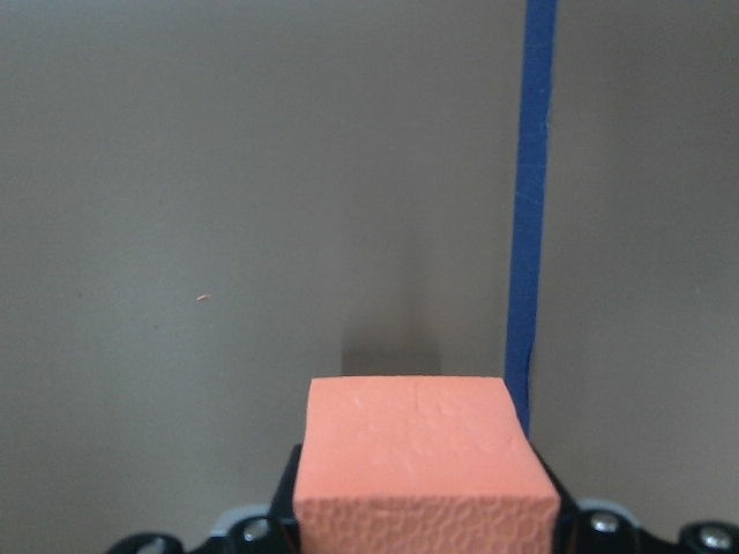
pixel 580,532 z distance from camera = 105 mm
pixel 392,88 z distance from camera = 176 mm
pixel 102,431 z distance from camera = 190 mm
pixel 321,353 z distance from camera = 185 mm
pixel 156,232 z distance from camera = 181 mm
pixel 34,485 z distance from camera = 194 mm
